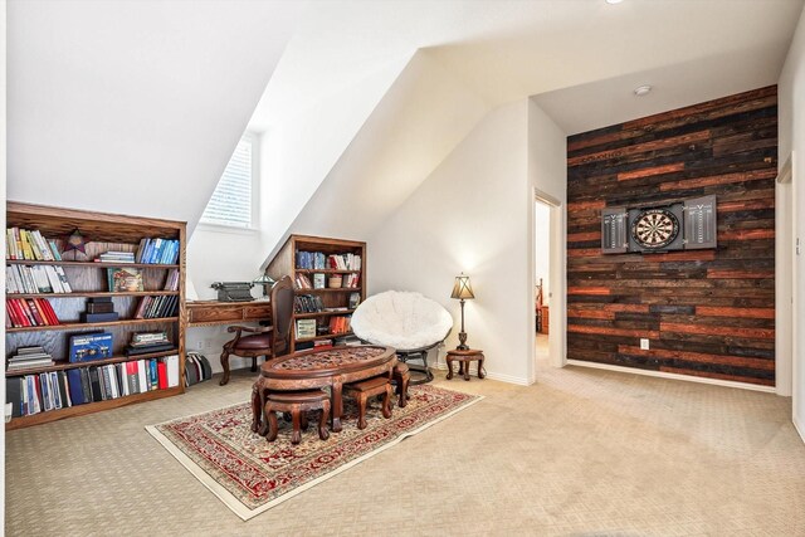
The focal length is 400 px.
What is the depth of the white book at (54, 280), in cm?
312.3
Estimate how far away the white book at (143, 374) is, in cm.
344.1
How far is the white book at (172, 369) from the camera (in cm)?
361.9
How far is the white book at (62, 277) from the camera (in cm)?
317.8
